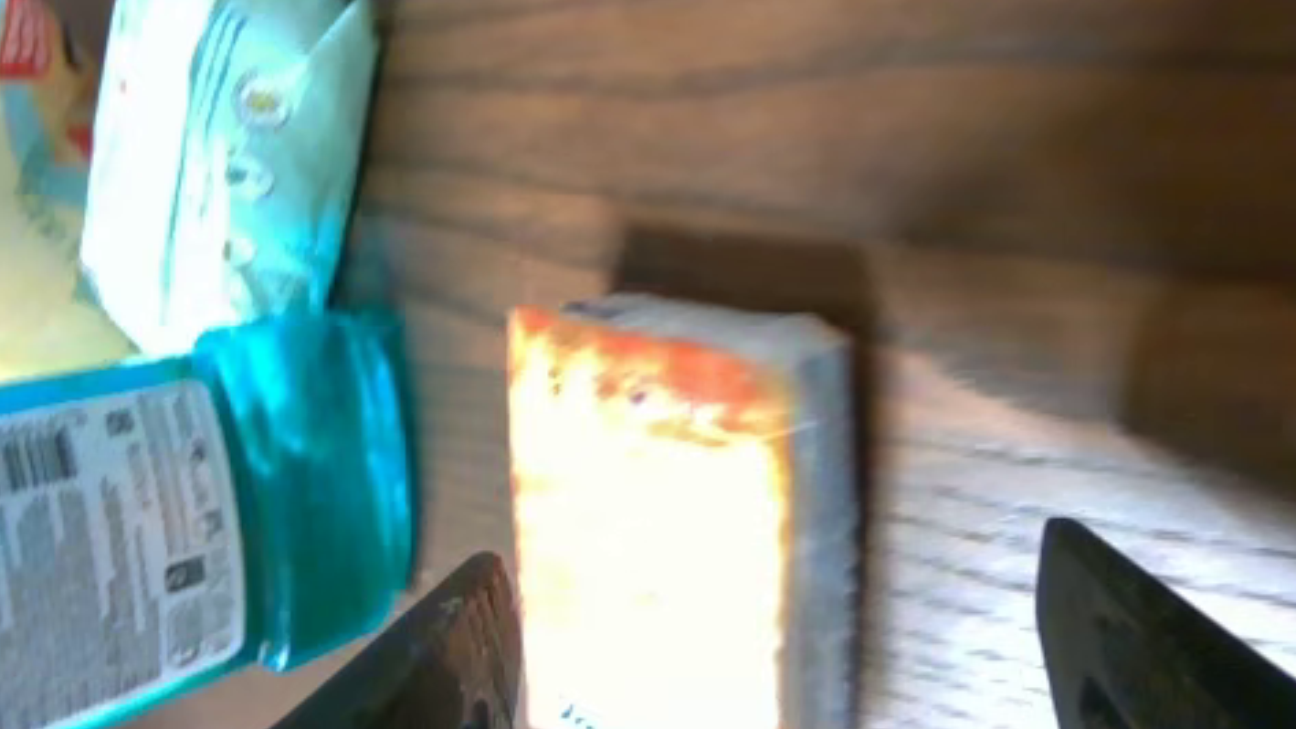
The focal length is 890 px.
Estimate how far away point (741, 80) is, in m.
0.140
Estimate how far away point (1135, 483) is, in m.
0.111
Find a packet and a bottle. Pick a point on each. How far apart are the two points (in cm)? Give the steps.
Packet: pixel (237, 86), depth: about 18.2 cm
Bottle: pixel (149, 513), depth: about 16.3 cm
Gap across the image: about 8.4 cm
Depth gap = 18.2 - 16.3 = 1.9 cm
Distance = sqrt(gap across the image^2 + depth gap^2) = sqrt(8.4^2 + 1.9^2) = 8.6 cm
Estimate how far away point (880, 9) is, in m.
0.124
